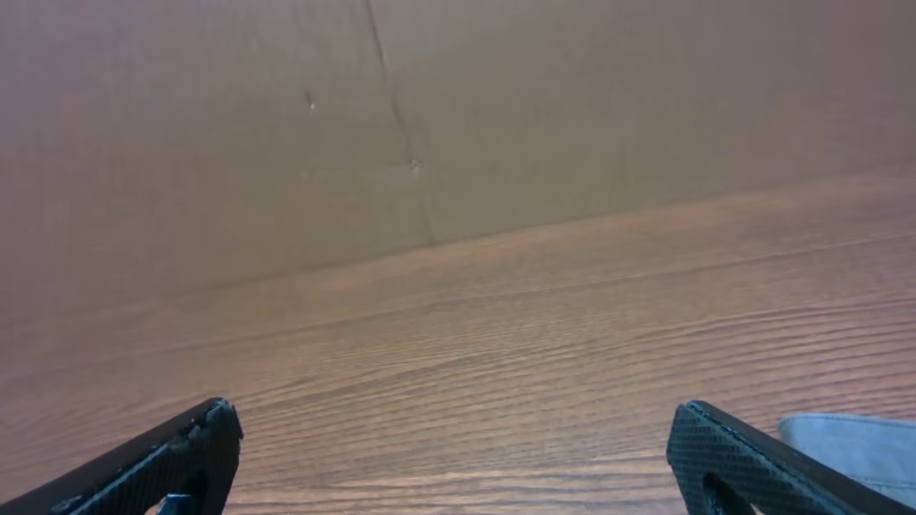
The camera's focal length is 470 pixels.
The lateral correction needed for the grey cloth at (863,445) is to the right.
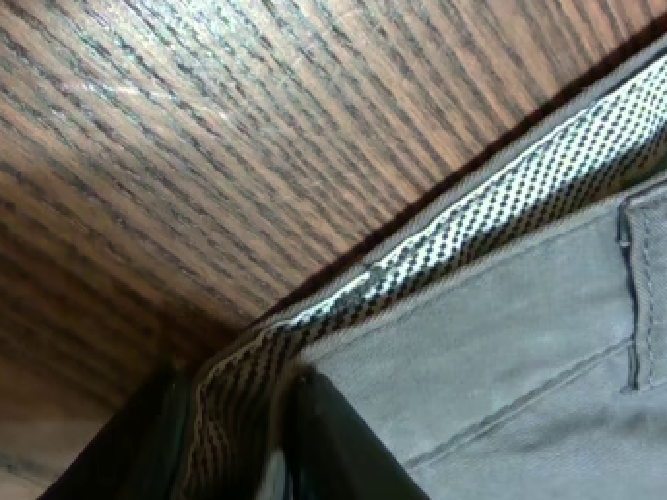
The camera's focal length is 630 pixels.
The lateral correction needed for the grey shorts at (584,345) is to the right.
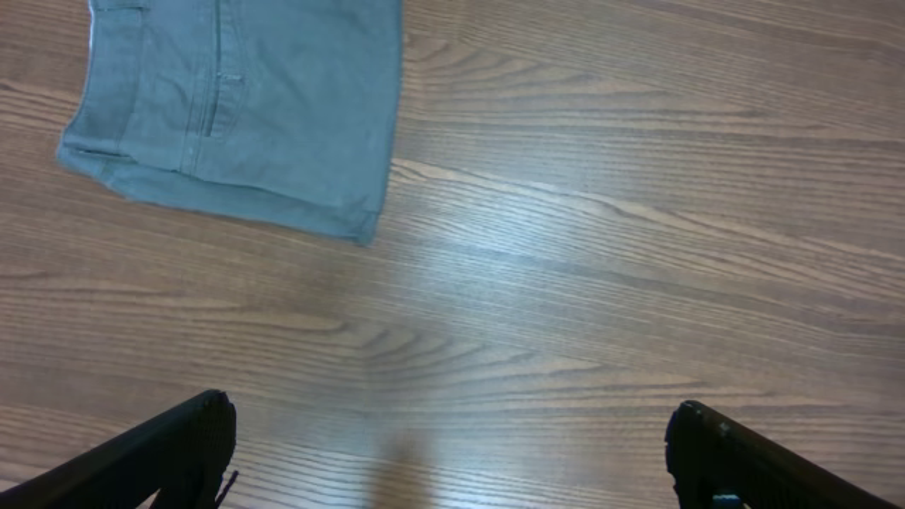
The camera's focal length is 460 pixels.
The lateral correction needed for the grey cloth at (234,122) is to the left.
